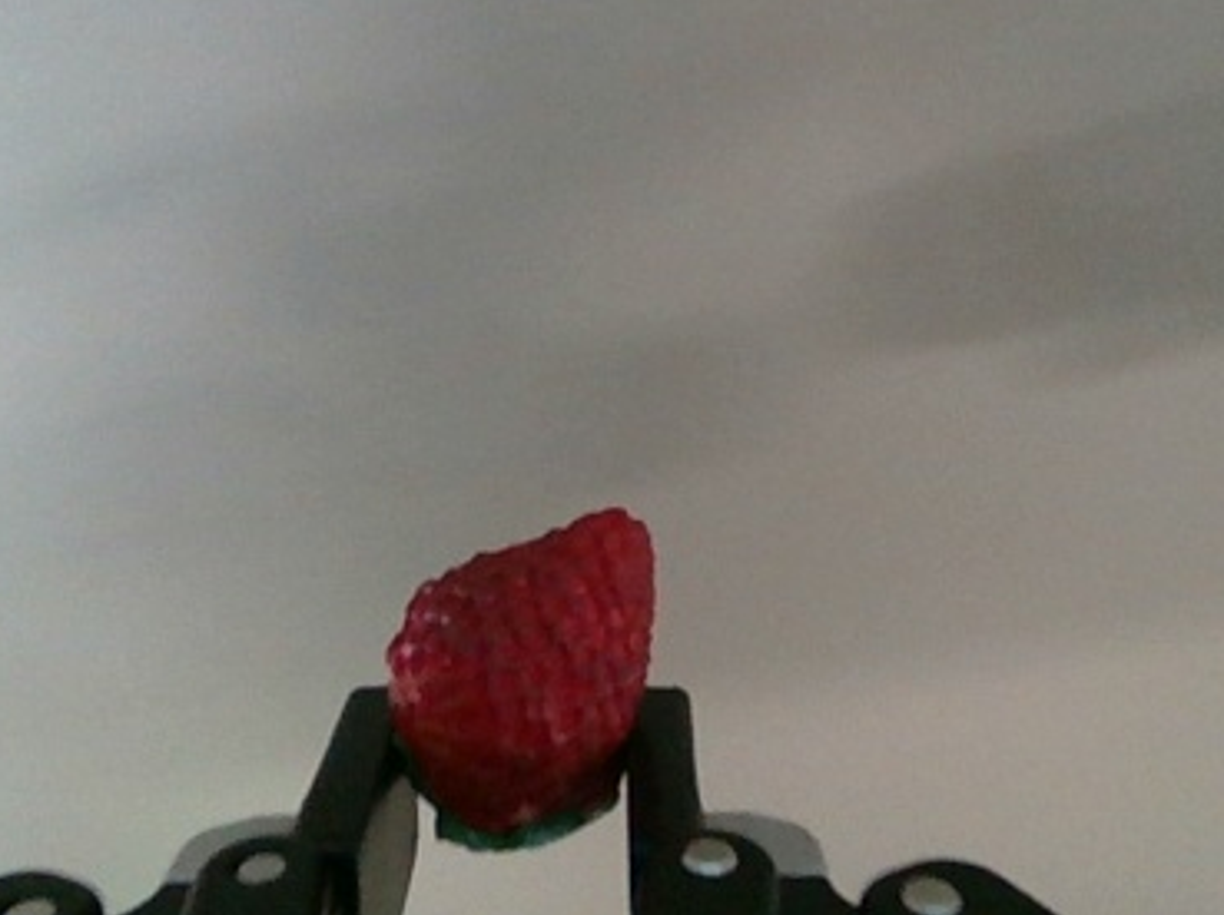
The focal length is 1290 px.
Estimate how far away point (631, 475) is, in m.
0.24
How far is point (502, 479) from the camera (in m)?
0.25
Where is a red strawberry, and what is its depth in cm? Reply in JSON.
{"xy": [522, 648], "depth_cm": 14.2}
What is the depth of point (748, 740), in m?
0.28
